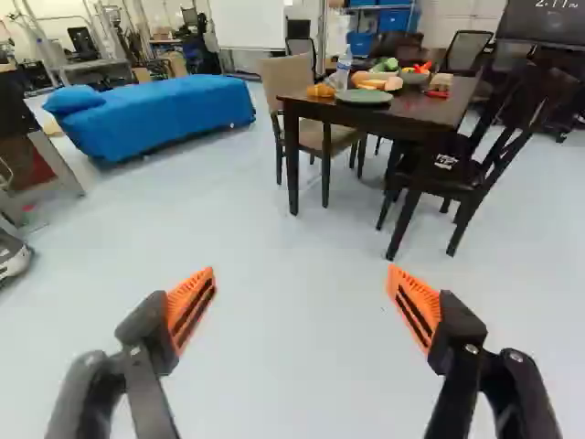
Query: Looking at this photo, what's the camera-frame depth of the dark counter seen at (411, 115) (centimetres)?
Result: 78cm.
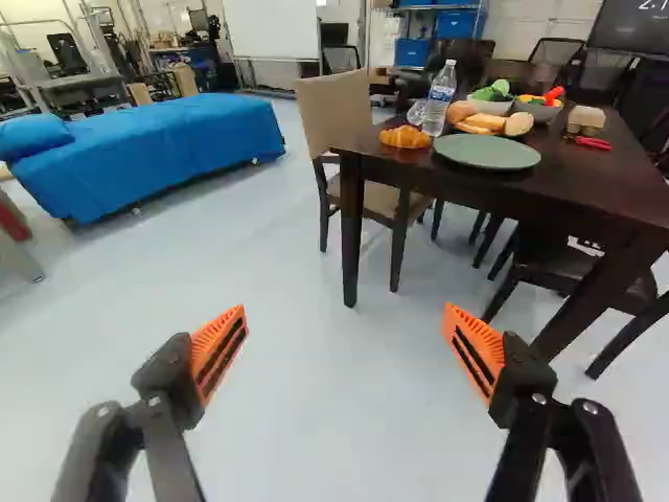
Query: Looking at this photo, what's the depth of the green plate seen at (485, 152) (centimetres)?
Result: 66cm.
